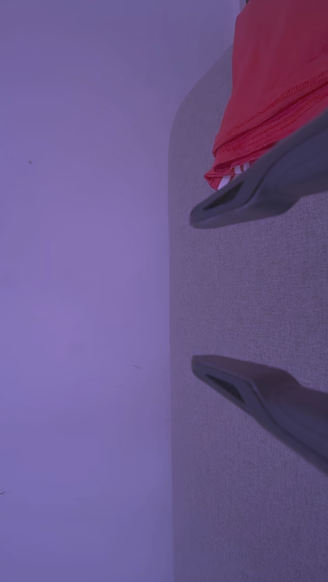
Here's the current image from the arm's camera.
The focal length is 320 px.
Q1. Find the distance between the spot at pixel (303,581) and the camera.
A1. It's about 26 centimeters away.

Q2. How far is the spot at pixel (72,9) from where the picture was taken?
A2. Around 57 centimeters.

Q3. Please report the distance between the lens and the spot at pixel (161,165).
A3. Somewhere near 65 centimeters.

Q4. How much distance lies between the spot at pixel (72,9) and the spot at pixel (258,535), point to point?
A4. approx 85 centimeters

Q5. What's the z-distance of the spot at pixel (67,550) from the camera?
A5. 57 centimeters, roughly.

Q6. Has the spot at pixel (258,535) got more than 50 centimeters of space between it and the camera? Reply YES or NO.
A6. NO

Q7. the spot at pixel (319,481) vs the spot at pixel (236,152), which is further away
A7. It would be the spot at pixel (236,152).

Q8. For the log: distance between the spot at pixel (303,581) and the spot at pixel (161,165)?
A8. That's roughly 65 centimeters.

